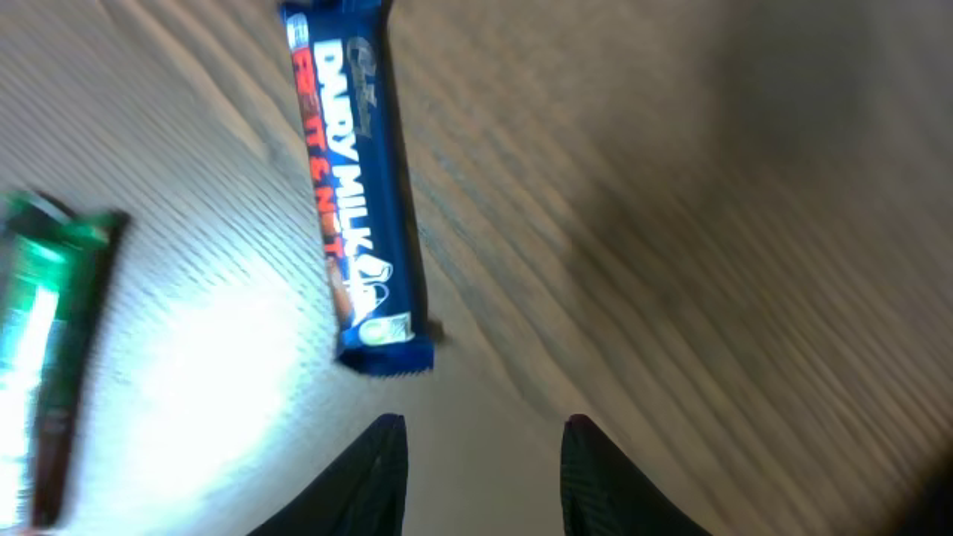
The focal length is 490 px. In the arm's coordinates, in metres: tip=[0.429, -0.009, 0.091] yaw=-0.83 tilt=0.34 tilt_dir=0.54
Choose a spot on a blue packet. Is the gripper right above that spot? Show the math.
Blue packet: at (335, 29)
Spot straight below the gripper: (458, 321)
Offset right in the image ~ -0.045 m
Offset up in the image ~ 0.108 m
Image right, in the arm's axes = (cos(yaw), sin(yaw)) = (cos(-0.83), sin(-0.83)) = (0.675, -0.738)
Image up, in the arm's axes = (-sin(yaw), cos(yaw)) = (0.738, 0.675)
Move = offset right * image right + offset up * image up = -0.045 * (0.675, -0.738) + 0.108 * (0.738, 0.675) = (0.049, 0.106) m
New position = tip + move = (0.429, -0.009) + (0.049, 0.106) = (0.478, 0.097) m
Distance to move = sqrt(0.049**2 + 0.106**2) = 0.117 m
Lined up (within 0.02 m)? 0.117 >= 0.02, so no
